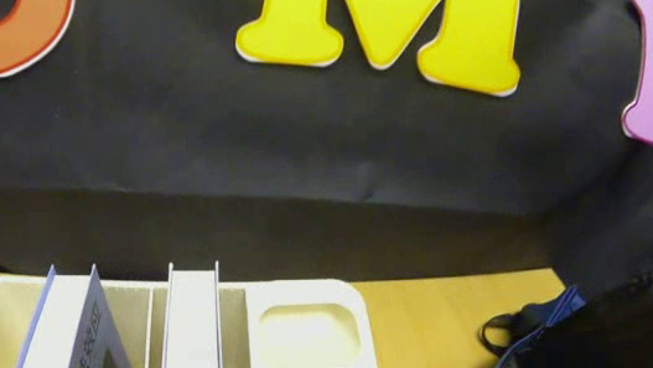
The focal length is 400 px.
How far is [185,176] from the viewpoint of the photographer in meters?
0.386

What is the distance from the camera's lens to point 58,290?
0.179 metres

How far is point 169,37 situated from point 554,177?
1.696 feet

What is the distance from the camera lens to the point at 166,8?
0.989 feet

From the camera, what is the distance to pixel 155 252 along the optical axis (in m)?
0.435

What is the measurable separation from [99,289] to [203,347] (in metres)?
0.099

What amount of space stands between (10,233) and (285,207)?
357mm

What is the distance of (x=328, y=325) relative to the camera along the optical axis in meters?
0.286

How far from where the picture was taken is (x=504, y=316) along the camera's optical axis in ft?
1.704

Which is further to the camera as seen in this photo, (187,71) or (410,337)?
(410,337)

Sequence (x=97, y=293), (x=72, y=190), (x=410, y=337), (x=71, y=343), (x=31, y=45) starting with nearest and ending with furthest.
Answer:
1. (x=71, y=343)
2. (x=97, y=293)
3. (x=31, y=45)
4. (x=72, y=190)
5. (x=410, y=337)

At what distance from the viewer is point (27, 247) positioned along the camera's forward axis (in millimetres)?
394

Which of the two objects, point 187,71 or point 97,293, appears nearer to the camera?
point 97,293

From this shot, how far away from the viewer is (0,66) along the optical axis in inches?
10.79

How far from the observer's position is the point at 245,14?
1.055 feet

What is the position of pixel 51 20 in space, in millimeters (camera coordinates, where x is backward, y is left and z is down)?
(-272, 240, -188)

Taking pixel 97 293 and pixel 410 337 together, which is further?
pixel 410 337

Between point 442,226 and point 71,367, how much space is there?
468mm

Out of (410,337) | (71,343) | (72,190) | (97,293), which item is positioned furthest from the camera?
(410,337)

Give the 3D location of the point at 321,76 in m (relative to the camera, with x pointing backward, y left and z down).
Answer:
(-0.368, 0.000, -0.118)

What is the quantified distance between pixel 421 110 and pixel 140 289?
337mm

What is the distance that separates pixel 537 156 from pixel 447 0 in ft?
0.845

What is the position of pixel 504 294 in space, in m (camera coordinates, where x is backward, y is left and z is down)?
(-0.596, -0.315, 0.195)
